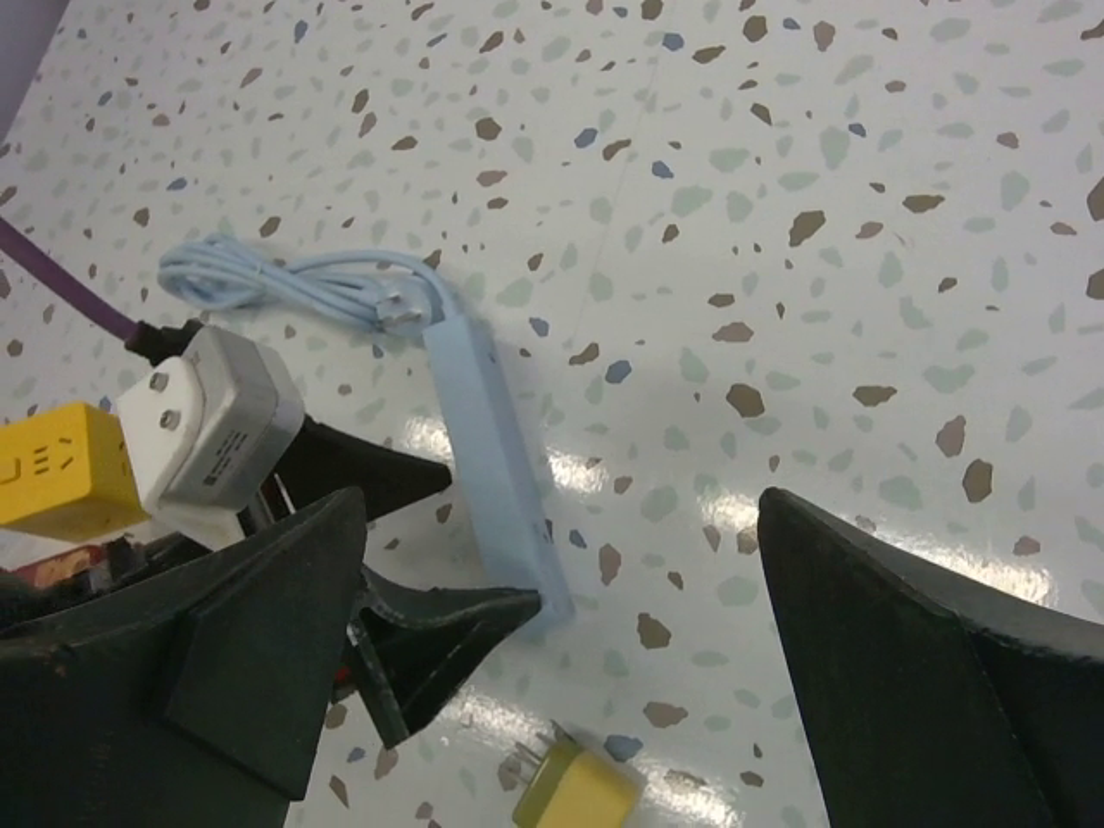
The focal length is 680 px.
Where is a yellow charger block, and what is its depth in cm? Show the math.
Position in the image: (66, 478)
Edges: (43, 413), (78, 541)
Size in the image = √((78 − 43)² + (541 − 413)²) = 133 px
True size ≈ 7.8 cm
Depth = focal length × true size ÷ size in the image = 680 × 7.8 ÷ 133 = 39.9 cm
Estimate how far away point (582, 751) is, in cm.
32.3
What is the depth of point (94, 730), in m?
0.07
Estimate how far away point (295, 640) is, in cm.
11.3
